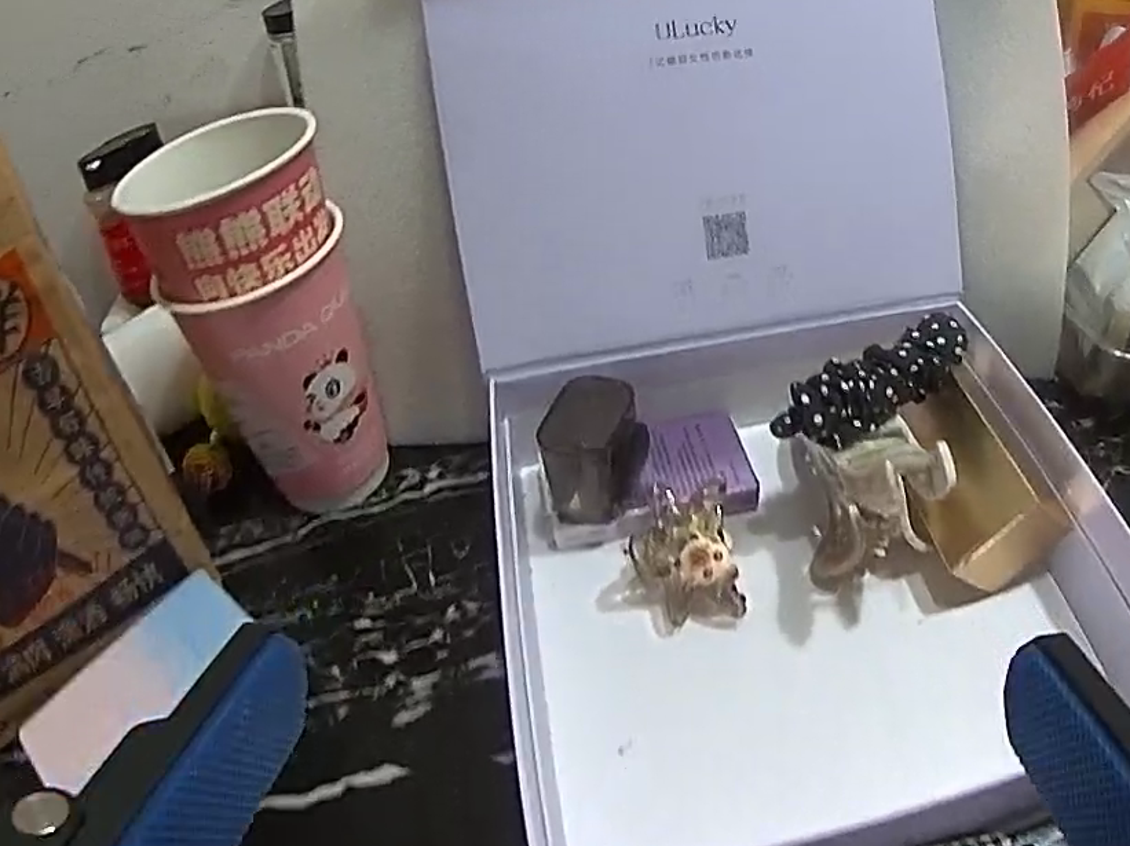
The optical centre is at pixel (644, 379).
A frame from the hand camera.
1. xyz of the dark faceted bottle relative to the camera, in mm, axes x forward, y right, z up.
326, -21, -28
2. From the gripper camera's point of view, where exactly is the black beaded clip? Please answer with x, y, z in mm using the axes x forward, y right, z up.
311, 82, 2
